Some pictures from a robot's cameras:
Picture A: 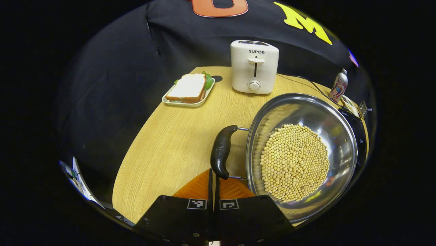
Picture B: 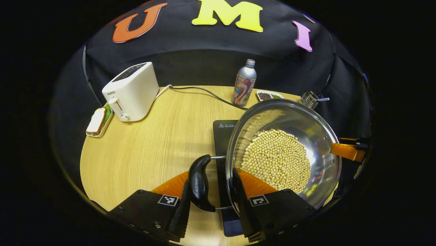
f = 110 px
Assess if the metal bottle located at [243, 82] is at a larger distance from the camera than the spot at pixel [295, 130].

Yes.

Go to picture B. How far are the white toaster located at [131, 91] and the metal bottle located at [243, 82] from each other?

Taking depth into account, the white toaster located at [131, 91] and the metal bottle located at [243, 82] are 13 inches apart.

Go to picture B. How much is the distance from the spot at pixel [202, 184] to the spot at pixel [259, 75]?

The real-world distance between the spot at pixel [202, 184] and the spot at pixel [259, 75] is approximately 25 inches.

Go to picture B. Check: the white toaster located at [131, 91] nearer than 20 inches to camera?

Yes.

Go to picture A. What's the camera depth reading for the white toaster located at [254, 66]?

Relative to the camera, the white toaster located at [254, 66] sits at a depth of 8 inches.

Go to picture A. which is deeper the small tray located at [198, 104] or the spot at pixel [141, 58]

Of the small tray located at [198, 104] and the spot at pixel [141, 58], the more remote from the camera is the spot at pixel [141, 58].

